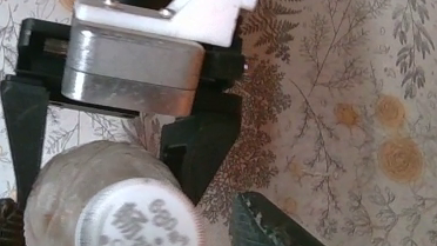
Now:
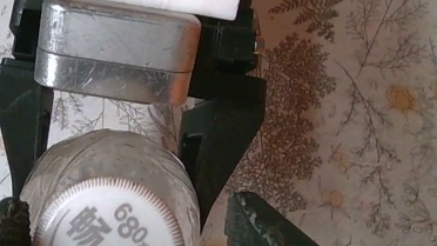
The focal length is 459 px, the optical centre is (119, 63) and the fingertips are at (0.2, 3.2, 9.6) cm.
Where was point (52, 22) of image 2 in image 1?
[83, 46]
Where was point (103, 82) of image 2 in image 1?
[124, 97]
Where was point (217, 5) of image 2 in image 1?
[216, 34]
